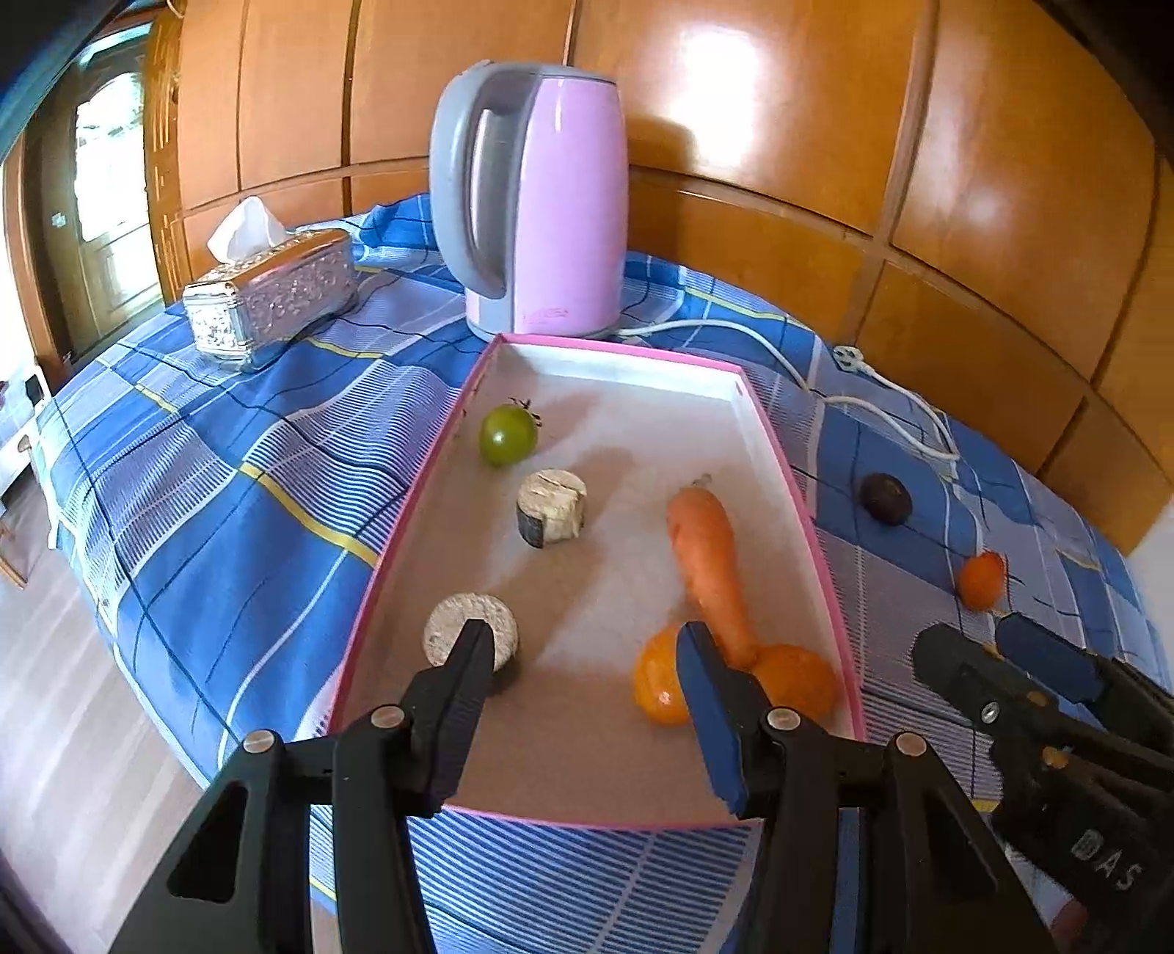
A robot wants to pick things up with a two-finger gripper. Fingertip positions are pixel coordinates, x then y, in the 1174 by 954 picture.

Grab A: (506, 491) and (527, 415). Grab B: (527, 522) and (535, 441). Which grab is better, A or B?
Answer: A

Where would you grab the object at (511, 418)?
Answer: [[470, 449], [554, 448]]

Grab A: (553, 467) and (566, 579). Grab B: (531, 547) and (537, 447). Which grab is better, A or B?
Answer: A

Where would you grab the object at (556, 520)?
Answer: [[497, 514], [603, 522]]

